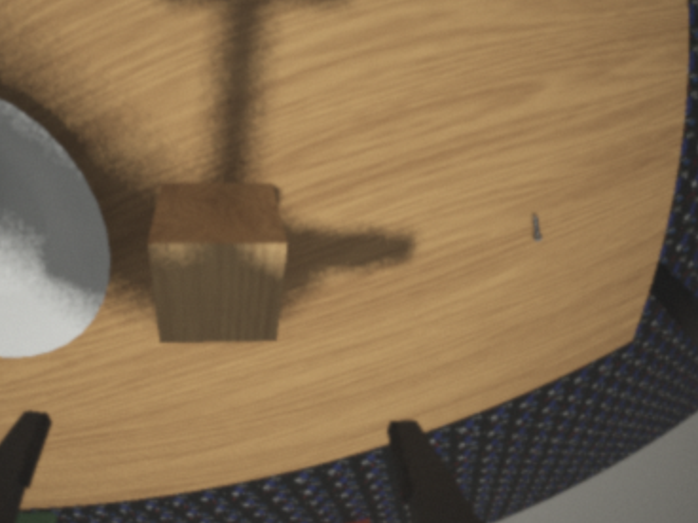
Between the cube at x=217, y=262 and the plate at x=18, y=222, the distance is 10.3 centimeters.
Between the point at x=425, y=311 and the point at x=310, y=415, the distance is 11.0 centimeters.
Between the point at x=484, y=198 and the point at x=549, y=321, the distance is 13.0 centimeters.
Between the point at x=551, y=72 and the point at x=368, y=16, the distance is 9.5 centimeters.
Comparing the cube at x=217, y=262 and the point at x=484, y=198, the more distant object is the point at x=484, y=198.
